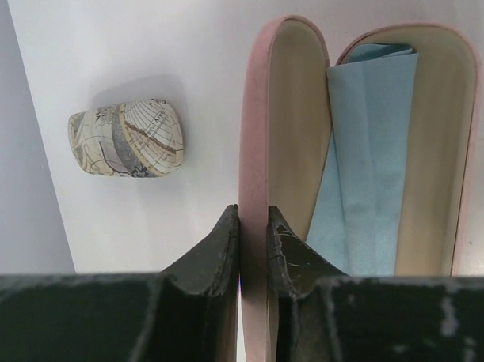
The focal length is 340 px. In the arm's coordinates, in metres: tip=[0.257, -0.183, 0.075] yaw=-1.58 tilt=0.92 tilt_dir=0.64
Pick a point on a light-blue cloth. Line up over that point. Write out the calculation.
Light-blue cloth: pixel (352, 235)
Going straight down, the gripper lands at: (324, 187)
Error right in the picture ≈ 0.028 m
Error up in the picture ≈ -0.017 m
Picture right, in the arm's axes = (cos(yaw), sin(yaw)) = (cos(-1.58), sin(-1.58)) = (-0.009, -1.000)
Picture up, in the arm's axes = (-sin(yaw), cos(yaw)) = (1.000, -0.009)
Move = error right * picture right + error up * picture up = 0.028 * (-0.009, -1.000) + (-0.017) * (1.000, -0.009) = (-0.017, -0.028) m
Goal = tip + move = (0.257, -0.183) + (-0.017, -0.028) = (0.240, -0.211) m
Length of the move = sqrt((-0.017)^2 + (-0.028)^2) = 0.033 m
Already lined up (within 0.02 m)? 0.033 >= 0.02, so no
